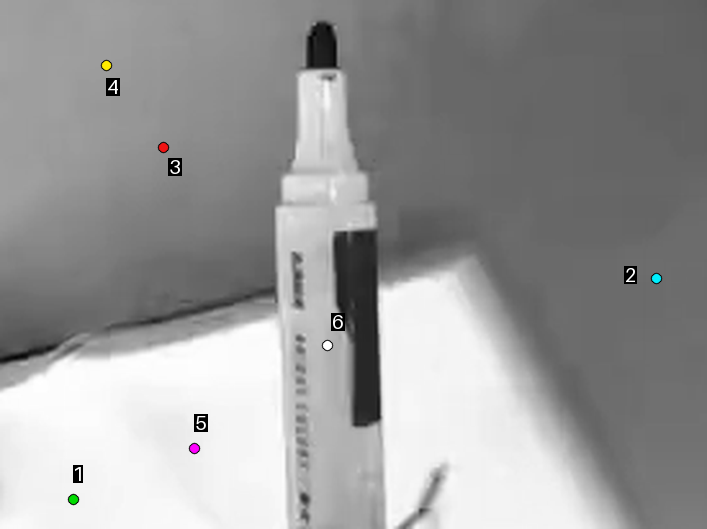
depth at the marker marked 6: 13 cm
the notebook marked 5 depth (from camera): 32 cm
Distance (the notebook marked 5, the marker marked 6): 21 cm
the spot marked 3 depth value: 26 cm
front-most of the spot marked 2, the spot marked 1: the spot marked 2
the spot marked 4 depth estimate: 25 cm
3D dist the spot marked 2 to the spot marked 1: 24 cm
